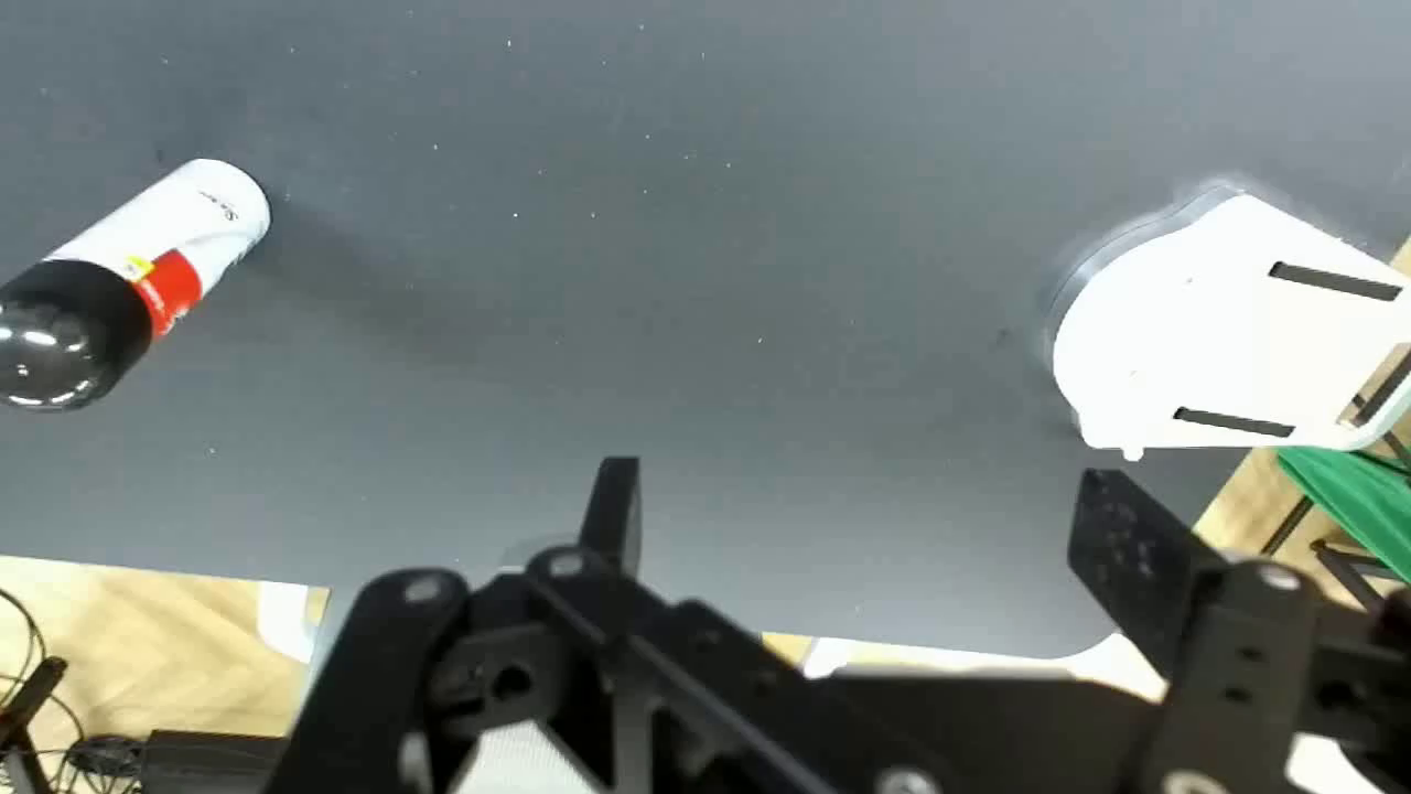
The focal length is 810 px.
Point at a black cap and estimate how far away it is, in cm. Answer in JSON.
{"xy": [75, 323], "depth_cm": 31.3}
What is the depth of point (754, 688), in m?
0.08
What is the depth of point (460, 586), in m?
0.11
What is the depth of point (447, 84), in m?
0.44
